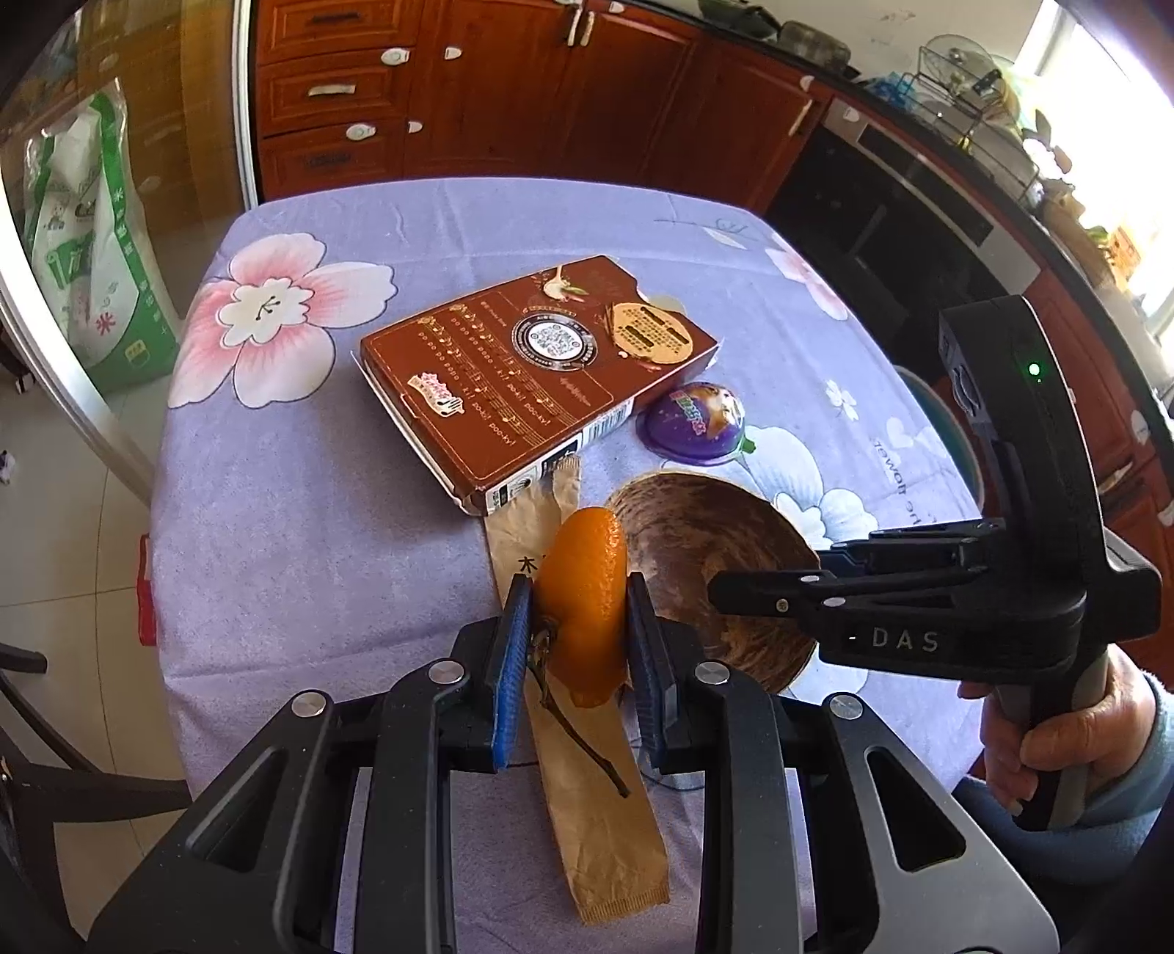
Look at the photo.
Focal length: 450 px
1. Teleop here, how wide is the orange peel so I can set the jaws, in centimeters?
2.2 centimetres
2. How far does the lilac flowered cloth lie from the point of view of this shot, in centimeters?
15.8 centimetres
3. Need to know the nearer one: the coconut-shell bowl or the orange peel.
the orange peel
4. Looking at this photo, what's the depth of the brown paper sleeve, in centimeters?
13.4 centimetres
